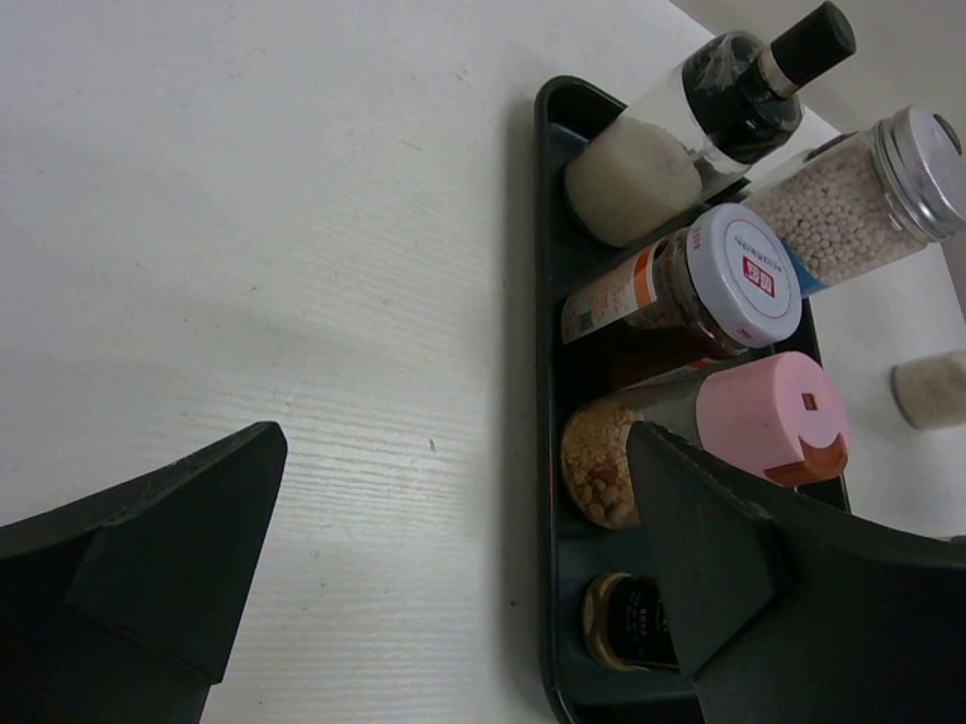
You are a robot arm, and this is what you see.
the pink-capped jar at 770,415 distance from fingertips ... 12 cm
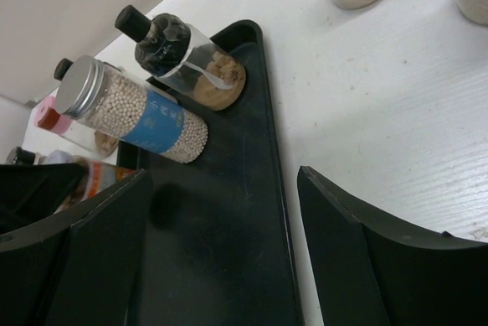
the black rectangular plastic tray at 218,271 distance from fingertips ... 19 cm
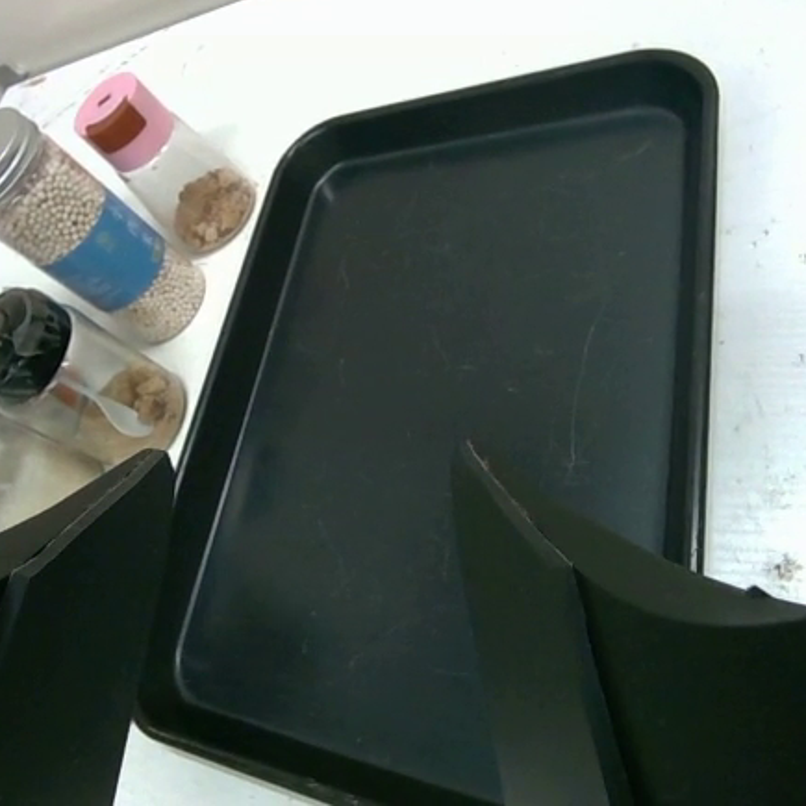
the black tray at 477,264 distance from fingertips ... 24 cm
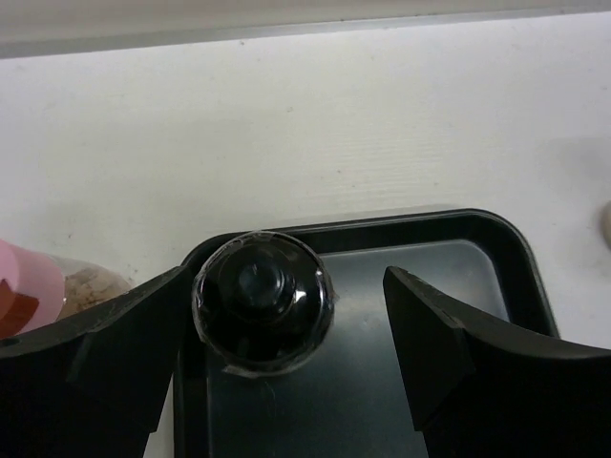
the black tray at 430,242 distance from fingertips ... 16 cm
